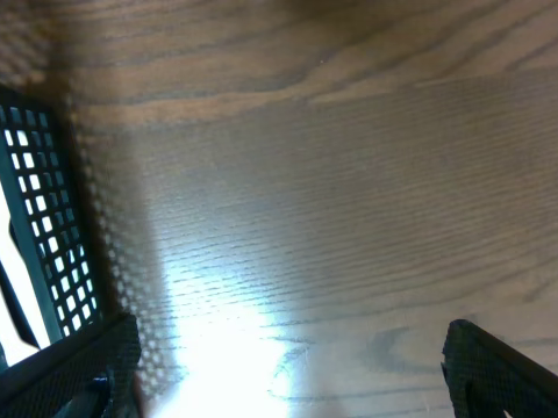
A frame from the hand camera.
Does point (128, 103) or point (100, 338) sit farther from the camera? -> point (128, 103)
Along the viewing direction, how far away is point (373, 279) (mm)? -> 286
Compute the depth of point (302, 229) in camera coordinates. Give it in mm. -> 277
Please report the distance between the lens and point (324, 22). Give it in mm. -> 253
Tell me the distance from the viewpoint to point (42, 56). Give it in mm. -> 250
